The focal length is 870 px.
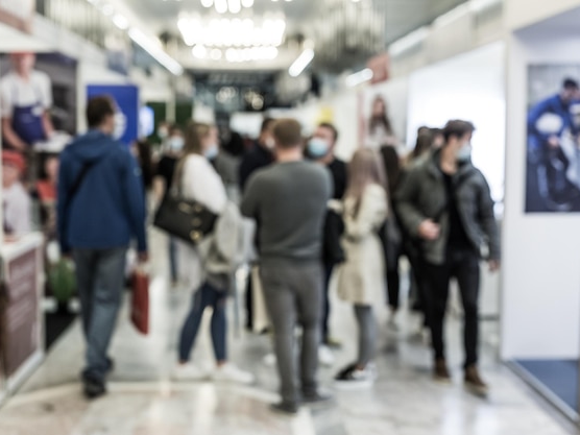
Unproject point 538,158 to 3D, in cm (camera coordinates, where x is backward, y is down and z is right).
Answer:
(-540, -37, 155)

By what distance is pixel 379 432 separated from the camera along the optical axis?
4.18 m

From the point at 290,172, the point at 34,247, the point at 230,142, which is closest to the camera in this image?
the point at 290,172

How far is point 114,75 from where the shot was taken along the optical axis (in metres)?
8.32

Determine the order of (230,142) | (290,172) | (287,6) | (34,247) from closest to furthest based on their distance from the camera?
(290,172)
(34,247)
(230,142)
(287,6)

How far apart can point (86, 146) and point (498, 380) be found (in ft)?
8.96

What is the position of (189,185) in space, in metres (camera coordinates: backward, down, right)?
(-4.85, -0.18, -0.56)

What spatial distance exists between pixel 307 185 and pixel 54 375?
2.05 m

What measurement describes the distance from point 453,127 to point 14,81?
3.16 m

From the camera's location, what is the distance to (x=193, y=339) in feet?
16.3

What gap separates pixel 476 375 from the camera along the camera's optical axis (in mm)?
4844

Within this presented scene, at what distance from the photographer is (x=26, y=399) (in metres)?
4.65

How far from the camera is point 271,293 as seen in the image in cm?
428

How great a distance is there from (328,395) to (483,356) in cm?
153

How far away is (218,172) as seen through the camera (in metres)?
7.58

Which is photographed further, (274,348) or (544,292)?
(544,292)

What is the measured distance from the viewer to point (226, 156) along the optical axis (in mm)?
8025

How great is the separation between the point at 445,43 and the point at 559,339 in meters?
2.66

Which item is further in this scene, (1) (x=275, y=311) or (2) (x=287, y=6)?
(2) (x=287, y=6)

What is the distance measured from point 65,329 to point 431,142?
2940 mm

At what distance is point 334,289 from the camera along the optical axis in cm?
804

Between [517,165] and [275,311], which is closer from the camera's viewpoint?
[275,311]

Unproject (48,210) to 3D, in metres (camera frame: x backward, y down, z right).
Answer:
(-6.53, -0.06, -1.83)
